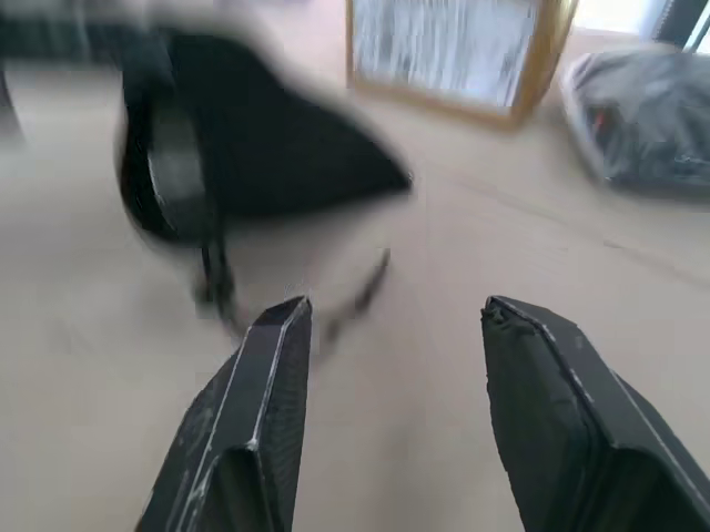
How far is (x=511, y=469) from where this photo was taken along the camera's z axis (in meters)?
0.079

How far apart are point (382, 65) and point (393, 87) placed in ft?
0.051

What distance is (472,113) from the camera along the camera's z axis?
0.278m

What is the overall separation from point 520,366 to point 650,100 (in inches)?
9.70

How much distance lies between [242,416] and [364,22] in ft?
0.947

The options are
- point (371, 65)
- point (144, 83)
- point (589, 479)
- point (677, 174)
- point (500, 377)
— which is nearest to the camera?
point (589, 479)

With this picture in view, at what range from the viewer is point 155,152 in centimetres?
14.1

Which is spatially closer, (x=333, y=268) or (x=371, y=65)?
(x=333, y=268)

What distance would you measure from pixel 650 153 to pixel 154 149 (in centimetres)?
22.9

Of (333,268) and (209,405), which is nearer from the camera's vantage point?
(209,405)

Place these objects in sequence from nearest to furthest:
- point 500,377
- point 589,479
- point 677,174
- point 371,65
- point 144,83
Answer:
point 589,479 < point 500,377 < point 144,83 < point 677,174 < point 371,65

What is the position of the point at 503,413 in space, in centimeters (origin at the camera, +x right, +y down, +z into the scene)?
(2.9, 2.8, 8.4)

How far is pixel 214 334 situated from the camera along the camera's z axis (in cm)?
15.5

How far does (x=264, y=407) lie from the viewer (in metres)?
0.062

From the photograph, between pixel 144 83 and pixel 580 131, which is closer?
pixel 144 83

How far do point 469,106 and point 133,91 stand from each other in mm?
205

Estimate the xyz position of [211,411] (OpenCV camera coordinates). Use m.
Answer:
(-0.020, 0.021, 0.063)

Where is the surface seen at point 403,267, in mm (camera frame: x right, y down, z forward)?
(23, 0, 188)

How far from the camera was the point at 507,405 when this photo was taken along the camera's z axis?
0.082 meters

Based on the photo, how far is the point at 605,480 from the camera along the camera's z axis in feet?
0.191

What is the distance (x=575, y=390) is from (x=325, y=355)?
0.306ft

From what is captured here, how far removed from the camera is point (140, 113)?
5.50 inches

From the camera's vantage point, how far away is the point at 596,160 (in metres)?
0.237
